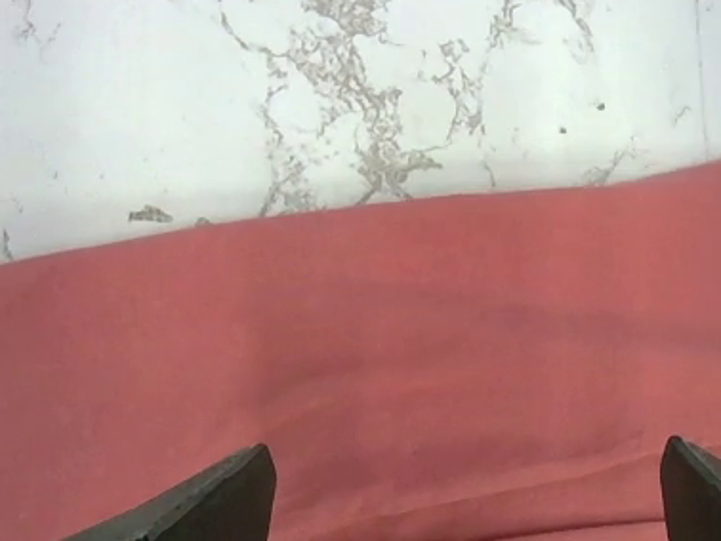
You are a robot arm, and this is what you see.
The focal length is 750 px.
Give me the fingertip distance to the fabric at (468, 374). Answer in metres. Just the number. 0.150
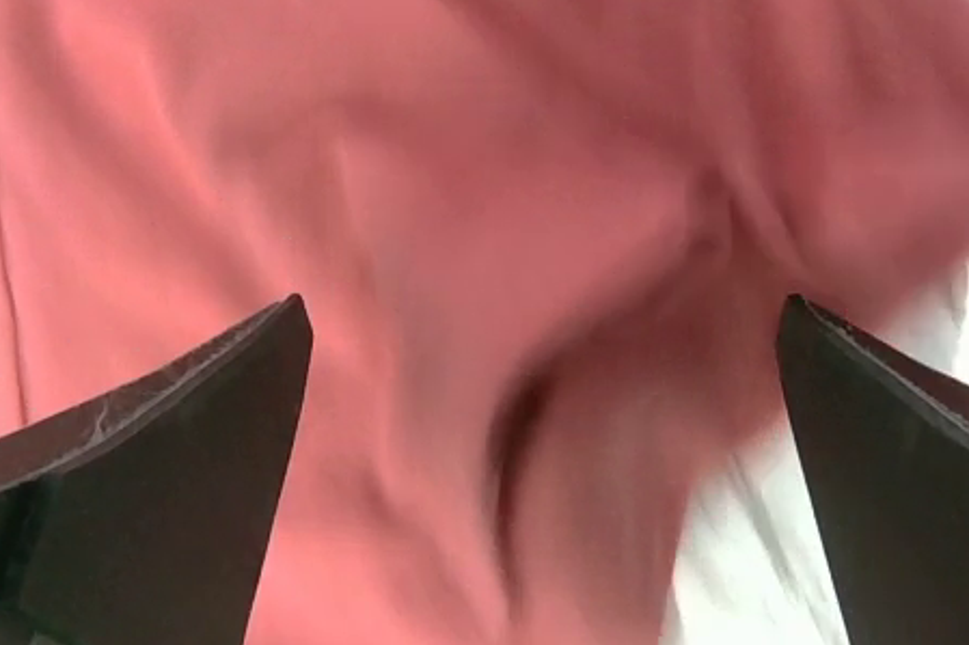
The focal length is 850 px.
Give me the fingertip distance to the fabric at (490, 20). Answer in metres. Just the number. 0.061
